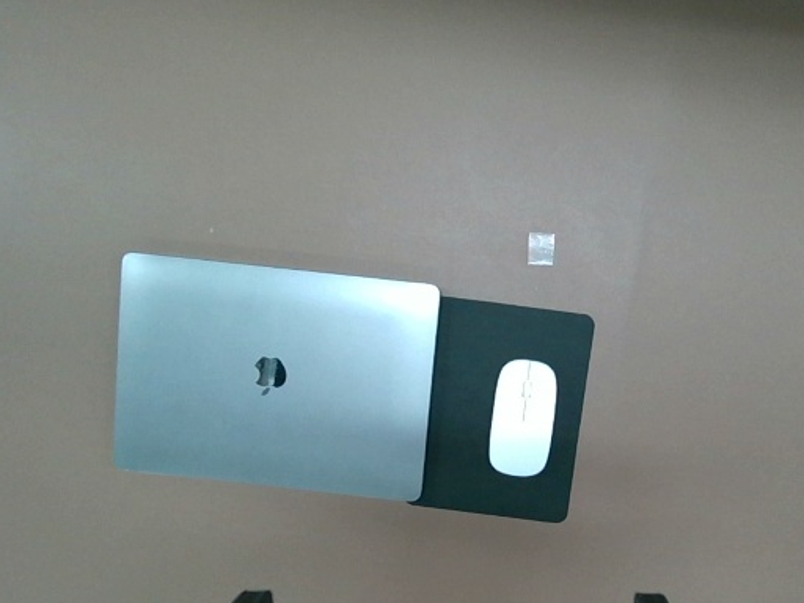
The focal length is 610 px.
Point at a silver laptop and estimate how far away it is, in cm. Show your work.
Location: (277, 377)
Edges: (118, 360), (429, 394)
Size in pixels = √((429 − 118)² + (394 − 360)²) = 313 px
Physical size ≈ 30.2 cm
Distance = focal length × physical size ÷ size in pixels = 610 × 30.2 ÷ 313 = 58.9 cm
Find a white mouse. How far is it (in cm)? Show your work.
Location: (528, 385)
Edges: (515, 474), (531, 359)
Size in pixels = √((531 − 515)² + (474 − 359)²) = 116 px
Physical size ≈ 11.4 cm
Distance = focal length × physical size ÷ size in pixels = 610 × 11.4 ÷ 116 = 59.9 cm
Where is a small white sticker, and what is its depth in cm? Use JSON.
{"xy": [542, 241], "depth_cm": 57.6}
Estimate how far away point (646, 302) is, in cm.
58.1
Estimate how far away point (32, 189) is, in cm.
57.5
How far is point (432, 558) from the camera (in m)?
0.609
